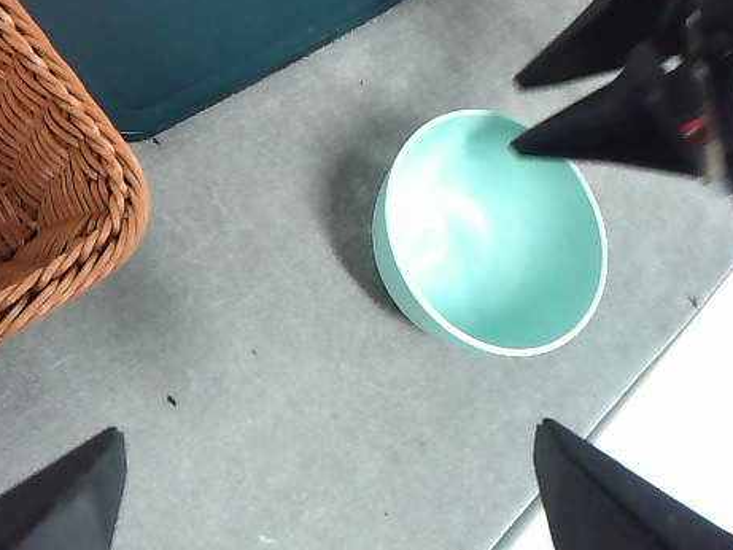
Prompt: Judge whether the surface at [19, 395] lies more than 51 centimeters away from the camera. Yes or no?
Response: no

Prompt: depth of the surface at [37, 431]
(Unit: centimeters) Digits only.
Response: 28.6

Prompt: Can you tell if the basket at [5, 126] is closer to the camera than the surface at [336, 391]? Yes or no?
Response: yes

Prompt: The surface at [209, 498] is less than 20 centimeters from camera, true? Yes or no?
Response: no

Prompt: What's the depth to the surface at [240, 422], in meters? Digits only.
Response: 0.321

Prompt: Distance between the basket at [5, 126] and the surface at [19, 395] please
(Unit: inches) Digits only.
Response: 4.2

